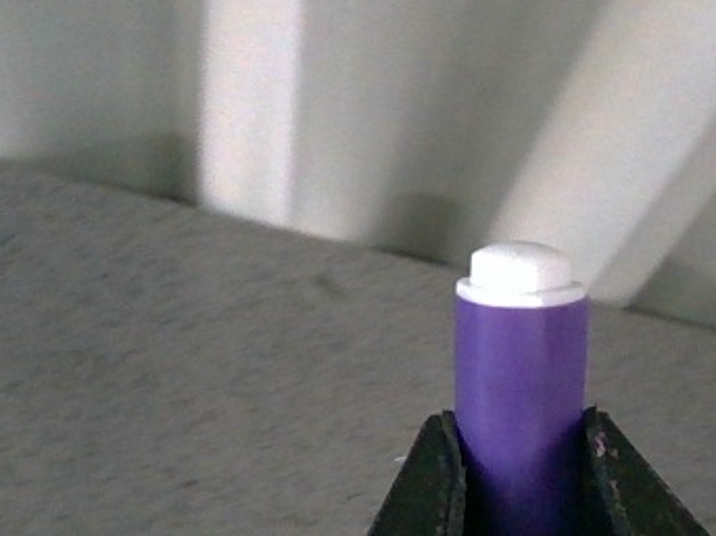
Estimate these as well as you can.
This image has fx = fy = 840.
Q1. depth from camera for the spot at column 520, row 286
[A] 3.5 inches
[B] 5.8 inches
A1. [A]

Q2. Which of the two, the spot at column 383, row 340 or the spot at column 531, row 489, is further from the camera?
[A] the spot at column 531, row 489
[B] the spot at column 383, row 340
A2. [B]

Q3. the depth at the spot at column 101, row 26?
[A] 9.3 inches
[B] 14.0 inches
[C] 21.0 inches
A3. [B]

Q4. The spot at column 531, row 489 to the spot at column 520, row 286, how far?
[A] 0.9 inches
[B] 0.4 inches
A4. [A]

Q5. what is distance between the spot at column 101, row 26 and the spot at column 358, row 78
[A] 4.6 inches
[B] 6.6 inches
A5. [A]

Q6. Report the depth value at the spot at column 36, row 263.
[A] 29.2 inches
[B] 7.0 inches
[C] 14.3 inches
[D] 59.6 inches
A6. [C]

Q7. Has the spot at column 575, row 61 got more than 20 inches of space between it and the camera?
[A] Yes
[B] No
A7. [B]

